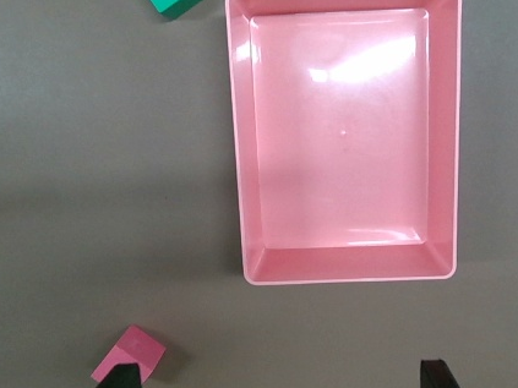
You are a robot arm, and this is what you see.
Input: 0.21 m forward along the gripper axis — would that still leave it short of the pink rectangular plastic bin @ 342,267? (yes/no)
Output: Yes.
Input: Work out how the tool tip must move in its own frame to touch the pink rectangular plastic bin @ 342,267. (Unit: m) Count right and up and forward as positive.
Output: 0.05, -0.07, 0.40
